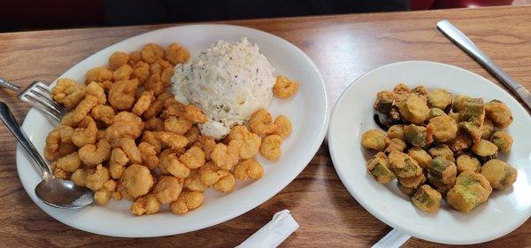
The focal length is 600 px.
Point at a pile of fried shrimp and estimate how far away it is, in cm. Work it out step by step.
Pixel: (154, 135)
Opposite edges: (58, 125), (280, 151)
Apparent size = √((280 - 58)² + (151 - 125)²) = 224 px
Actual size ≈ 22.2 cm
Depth = focal length × actual size / apparent size = 600 × 22.2 / 224 = 59.5 cm
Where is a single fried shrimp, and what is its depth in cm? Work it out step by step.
Pixel: (124, 127)
Opposite edges: (105, 137), (141, 118)
Apparent size = √((141 - 105)² + (137 - 118)²) = 41 px
Actual size ≈ 4.0 cm
Depth = focal length × actual size / apparent size = 600 × 4.0 / 41 = 58.5 cm
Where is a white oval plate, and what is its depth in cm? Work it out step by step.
Pixel: (216, 203)
Opposite edges: (35, 203), (325, 89)
Apparent size = √((325 - 35)² + (203 - 89)²) = 312 px
Actual size ≈ 30.8 cm
Depth = focal length × actual size / apparent size = 600 × 30.8 / 312 = 59.2 cm
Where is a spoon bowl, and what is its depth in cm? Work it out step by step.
Pixel: (64, 193)
Opposite edges: (35, 188), (93, 199)
Apparent size = √((93 - 35)² + (199 - 188)²) = 59 px
Actual size ≈ 5.6 cm
Depth = focal length × actual size / apparent size = 600 × 5.6 / 59 = 56.9 cm
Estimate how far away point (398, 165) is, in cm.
54.4
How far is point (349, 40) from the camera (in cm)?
72.3
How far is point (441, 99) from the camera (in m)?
0.601
